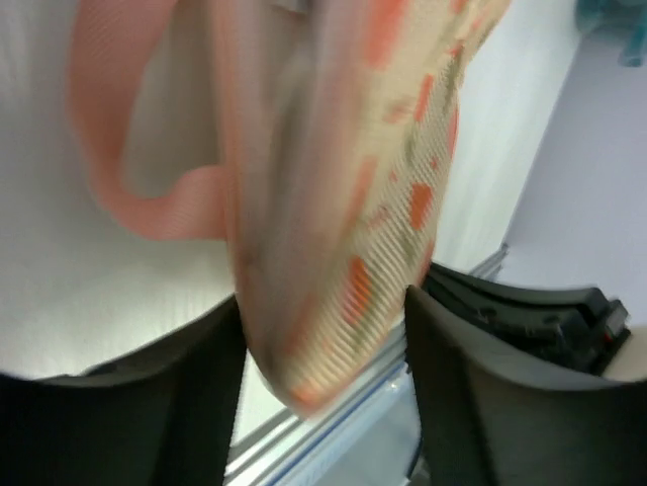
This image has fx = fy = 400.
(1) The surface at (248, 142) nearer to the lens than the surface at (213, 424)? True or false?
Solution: False.
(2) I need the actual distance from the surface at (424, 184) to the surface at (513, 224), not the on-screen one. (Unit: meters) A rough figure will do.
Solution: Approximately 0.64 m.
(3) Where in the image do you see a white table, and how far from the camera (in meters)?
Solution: (62, 304), 0.13 m
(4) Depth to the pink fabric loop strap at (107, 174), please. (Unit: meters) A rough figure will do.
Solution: Approximately 0.12 m.
